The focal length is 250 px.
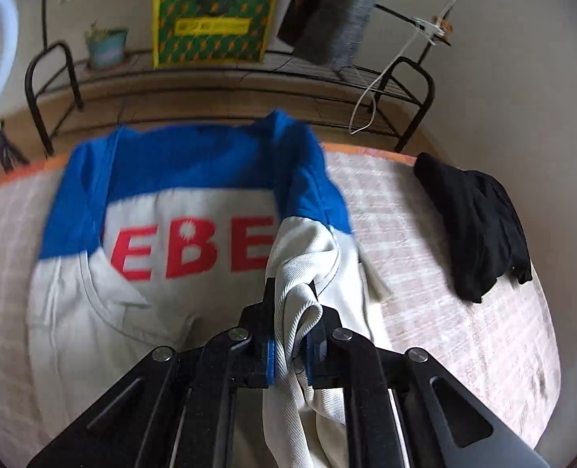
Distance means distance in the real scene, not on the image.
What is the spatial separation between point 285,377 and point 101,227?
189mm

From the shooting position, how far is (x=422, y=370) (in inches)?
2.25

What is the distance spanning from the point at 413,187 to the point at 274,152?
0.673 feet

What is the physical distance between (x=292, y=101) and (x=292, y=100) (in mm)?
14

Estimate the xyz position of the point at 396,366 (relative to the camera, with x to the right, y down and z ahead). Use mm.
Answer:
(35, 44, 67)

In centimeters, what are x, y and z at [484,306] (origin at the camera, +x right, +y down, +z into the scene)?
(25.4, 9.7, 23.6)

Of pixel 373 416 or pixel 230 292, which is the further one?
pixel 230 292

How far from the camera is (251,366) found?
0.07 meters

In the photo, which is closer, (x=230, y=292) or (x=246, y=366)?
(x=246, y=366)

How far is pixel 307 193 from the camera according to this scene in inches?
7.21

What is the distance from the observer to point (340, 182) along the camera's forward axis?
280 millimetres

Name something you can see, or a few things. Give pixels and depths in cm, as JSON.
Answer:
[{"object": "jacket", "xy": [158, 291], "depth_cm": 15.7}, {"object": "black garment", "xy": [479, 227], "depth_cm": 24.2}, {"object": "checked bed", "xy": [467, 331], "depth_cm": 21.1}]

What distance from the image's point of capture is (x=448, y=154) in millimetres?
1010

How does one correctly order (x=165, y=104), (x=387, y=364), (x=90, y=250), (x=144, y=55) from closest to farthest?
1. (x=387, y=364)
2. (x=90, y=250)
3. (x=144, y=55)
4. (x=165, y=104)

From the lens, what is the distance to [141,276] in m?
0.16

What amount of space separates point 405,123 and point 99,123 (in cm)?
140.6

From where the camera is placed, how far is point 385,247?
0.24 meters

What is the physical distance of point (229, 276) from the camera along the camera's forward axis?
17.6 cm
